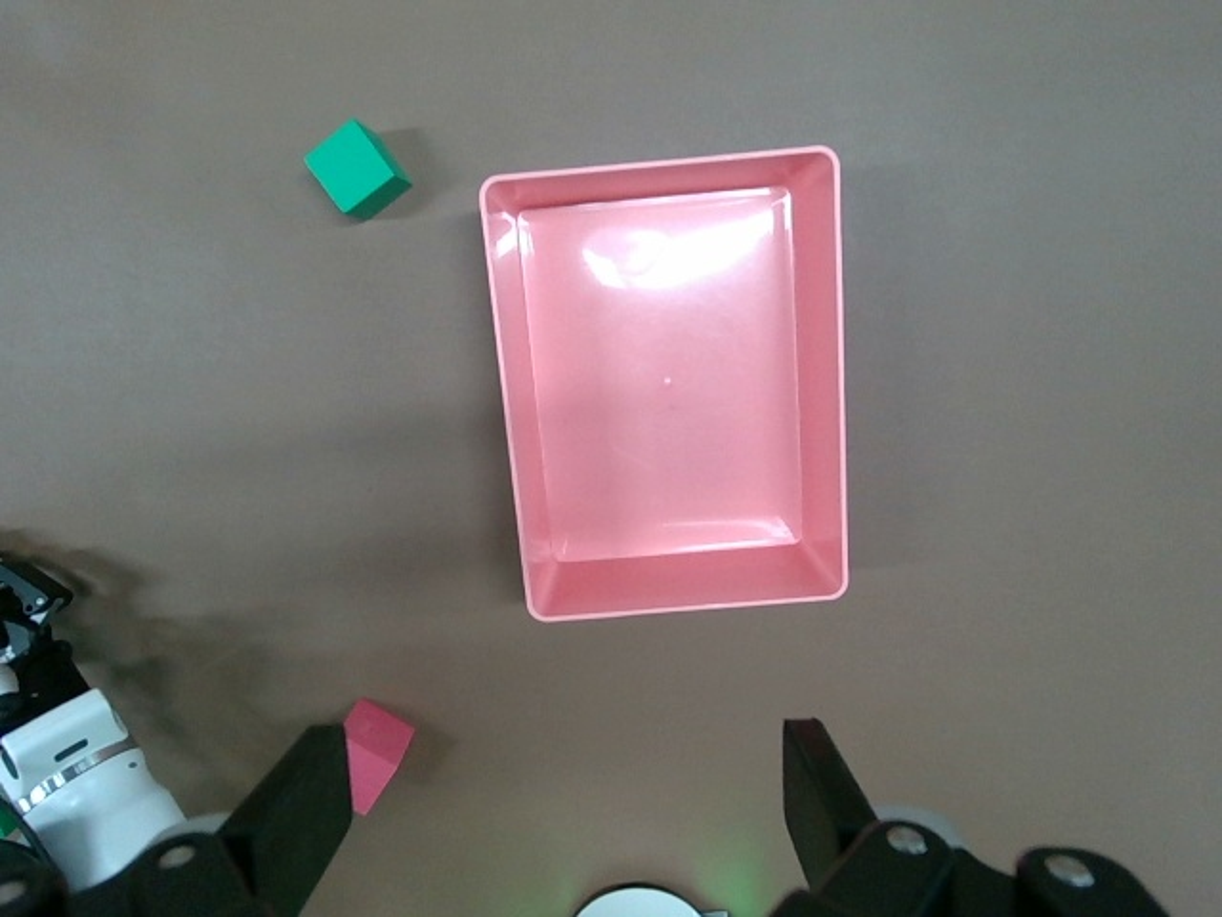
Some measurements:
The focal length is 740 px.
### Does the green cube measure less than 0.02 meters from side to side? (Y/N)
N.

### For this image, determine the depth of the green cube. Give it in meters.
Somewhere near 0.534 meters.

